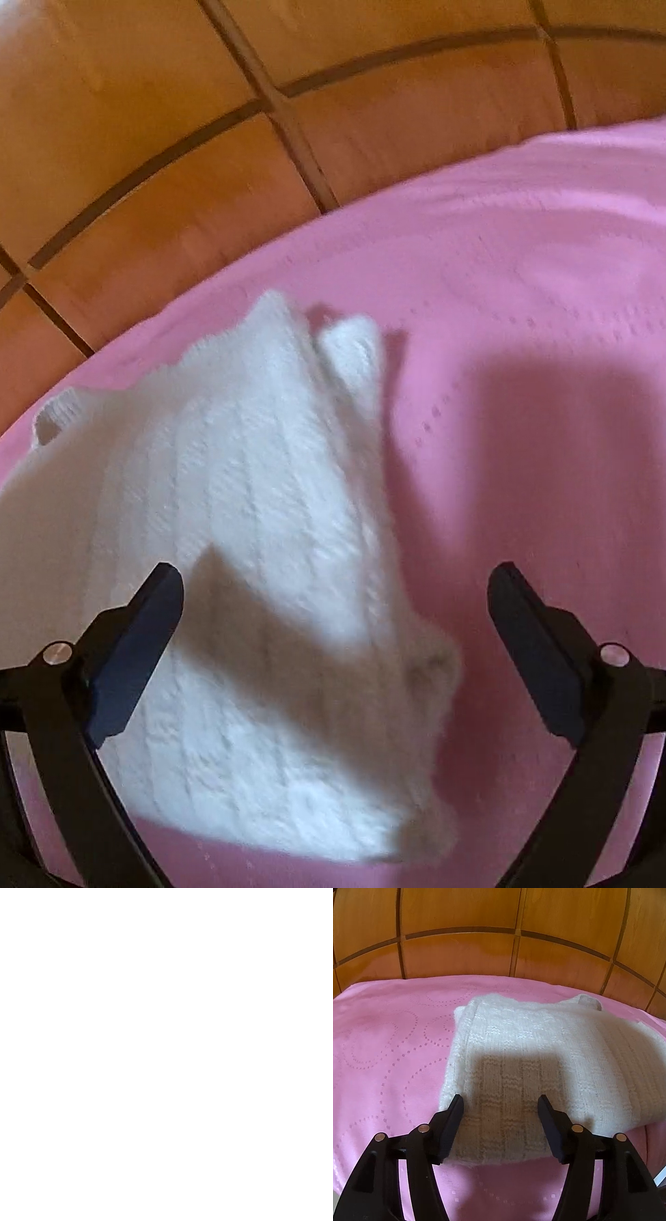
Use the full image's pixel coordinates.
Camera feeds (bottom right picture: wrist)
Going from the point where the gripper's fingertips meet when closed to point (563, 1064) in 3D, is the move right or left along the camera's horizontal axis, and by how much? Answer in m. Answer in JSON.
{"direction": "right", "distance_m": 0.062}

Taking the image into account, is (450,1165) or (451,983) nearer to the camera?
(450,1165)

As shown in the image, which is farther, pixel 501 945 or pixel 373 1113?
pixel 501 945

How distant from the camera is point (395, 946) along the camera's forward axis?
357 millimetres

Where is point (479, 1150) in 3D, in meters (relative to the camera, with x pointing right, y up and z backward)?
(-0.015, -0.072, -0.102)

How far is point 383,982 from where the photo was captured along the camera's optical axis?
41.2 centimetres

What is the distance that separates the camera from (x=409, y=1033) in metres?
0.23

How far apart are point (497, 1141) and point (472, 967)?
518 mm

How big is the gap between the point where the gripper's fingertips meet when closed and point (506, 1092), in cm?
0.6

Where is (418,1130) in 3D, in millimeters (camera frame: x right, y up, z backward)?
(-45, -41, -70)

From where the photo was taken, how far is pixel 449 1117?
86 mm

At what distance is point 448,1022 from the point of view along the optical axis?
26.2 cm

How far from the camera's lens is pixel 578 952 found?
422 millimetres

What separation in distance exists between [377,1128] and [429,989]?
1.193 feet

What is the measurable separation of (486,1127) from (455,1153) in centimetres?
3.2

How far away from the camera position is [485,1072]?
0.454 ft

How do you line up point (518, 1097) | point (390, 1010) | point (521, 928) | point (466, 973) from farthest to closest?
point (466, 973) > point (521, 928) > point (390, 1010) > point (518, 1097)

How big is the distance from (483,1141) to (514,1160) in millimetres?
31

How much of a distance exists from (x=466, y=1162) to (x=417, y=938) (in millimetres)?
591

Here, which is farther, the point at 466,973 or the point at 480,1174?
the point at 466,973

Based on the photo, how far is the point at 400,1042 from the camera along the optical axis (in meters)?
0.22

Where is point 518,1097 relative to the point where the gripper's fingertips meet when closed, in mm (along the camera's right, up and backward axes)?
(13, 1, 1)

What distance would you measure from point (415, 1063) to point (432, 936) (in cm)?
44.3

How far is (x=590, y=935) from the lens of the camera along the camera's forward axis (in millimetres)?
364

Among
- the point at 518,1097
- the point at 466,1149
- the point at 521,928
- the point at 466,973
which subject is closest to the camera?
the point at 466,1149

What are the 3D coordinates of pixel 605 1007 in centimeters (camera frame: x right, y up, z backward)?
(35.0, 15.7, -41.5)

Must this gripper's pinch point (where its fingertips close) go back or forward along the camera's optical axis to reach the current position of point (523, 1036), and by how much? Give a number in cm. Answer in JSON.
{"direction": "forward", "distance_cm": 3.9}
